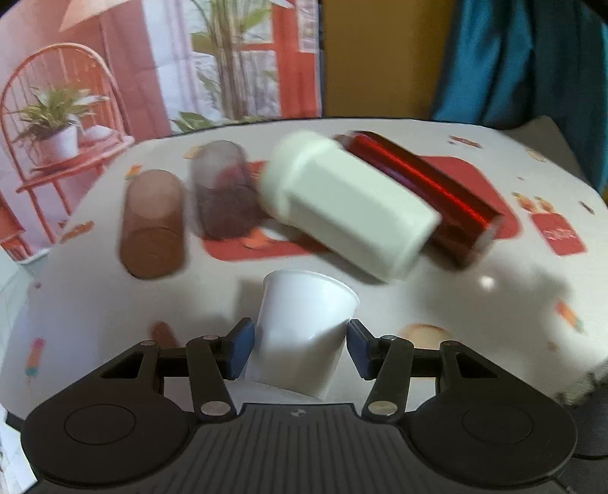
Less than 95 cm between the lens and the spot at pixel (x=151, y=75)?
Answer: Yes.
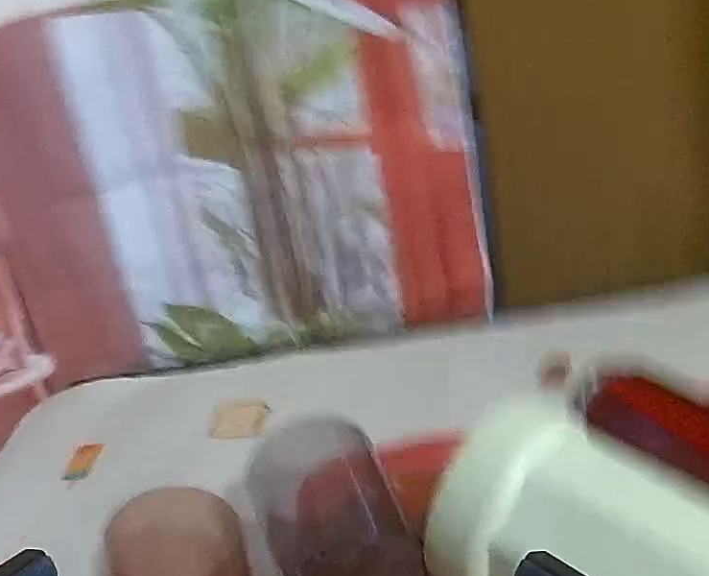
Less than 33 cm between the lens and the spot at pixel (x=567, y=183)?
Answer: No.
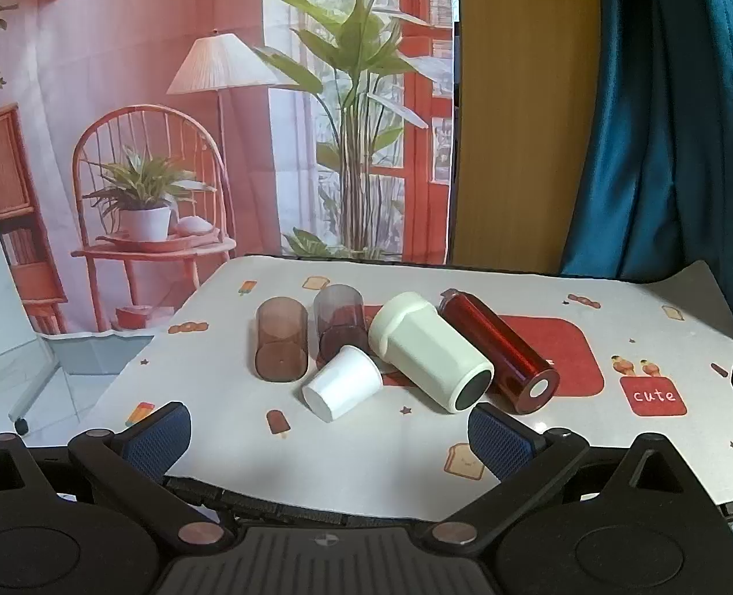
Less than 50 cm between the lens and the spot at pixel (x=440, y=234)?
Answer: No.
